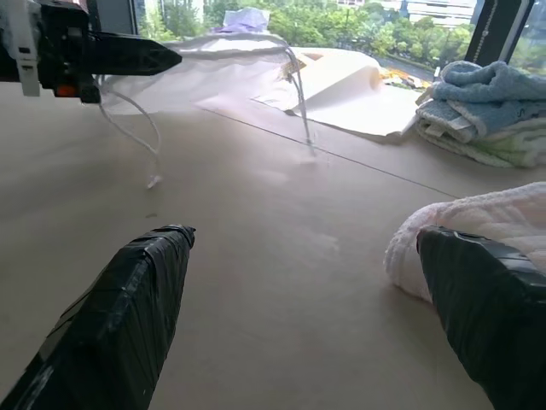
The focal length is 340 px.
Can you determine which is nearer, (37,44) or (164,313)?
(164,313)

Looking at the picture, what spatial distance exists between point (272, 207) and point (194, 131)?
0.18m

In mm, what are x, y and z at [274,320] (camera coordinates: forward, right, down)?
(190, 2, 65)

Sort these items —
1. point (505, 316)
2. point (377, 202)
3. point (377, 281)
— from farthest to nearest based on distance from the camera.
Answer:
1. point (377, 202)
2. point (377, 281)
3. point (505, 316)

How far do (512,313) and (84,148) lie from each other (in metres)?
0.39

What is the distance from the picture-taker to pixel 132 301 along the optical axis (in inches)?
2.50

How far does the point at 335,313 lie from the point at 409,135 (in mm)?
323

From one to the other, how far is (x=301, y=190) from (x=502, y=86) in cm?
26.4

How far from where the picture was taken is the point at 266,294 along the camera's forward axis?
20.6 cm

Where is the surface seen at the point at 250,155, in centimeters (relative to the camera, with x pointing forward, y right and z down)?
(36.2, -2.1, -5.5)

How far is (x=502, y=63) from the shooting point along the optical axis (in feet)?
1.24

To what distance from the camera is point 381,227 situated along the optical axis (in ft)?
0.87

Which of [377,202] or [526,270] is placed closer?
[526,270]

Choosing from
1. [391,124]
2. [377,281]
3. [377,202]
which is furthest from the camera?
[391,124]

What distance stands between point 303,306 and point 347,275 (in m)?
0.04

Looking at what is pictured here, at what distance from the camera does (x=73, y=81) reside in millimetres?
270

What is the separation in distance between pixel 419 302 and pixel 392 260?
30 millimetres

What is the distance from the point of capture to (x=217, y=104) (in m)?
0.49

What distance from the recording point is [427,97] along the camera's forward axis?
0.44 metres

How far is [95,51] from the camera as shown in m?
0.27

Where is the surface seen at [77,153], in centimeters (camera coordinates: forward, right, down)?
(34.4, -20.0, -5.5)

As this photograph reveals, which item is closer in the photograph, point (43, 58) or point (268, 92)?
point (43, 58)

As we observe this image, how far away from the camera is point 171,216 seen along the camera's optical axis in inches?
10.45
